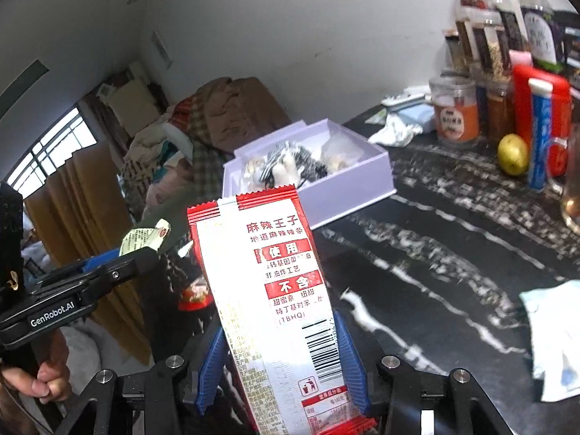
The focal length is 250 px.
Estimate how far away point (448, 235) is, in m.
0.223
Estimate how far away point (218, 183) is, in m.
0.877
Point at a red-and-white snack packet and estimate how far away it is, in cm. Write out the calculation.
Location: (272, 307)
Opposite edges: (226, 339), (330, 305)
Size in the image = √((330 - 226)² + (339 - 305)²) = 109 px
Actual size ≈ 4.9 cm
Distance = focal length · actual size / size in the image = 250 · 4.9 / 109 = 11.2 cm
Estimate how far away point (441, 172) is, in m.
0.294
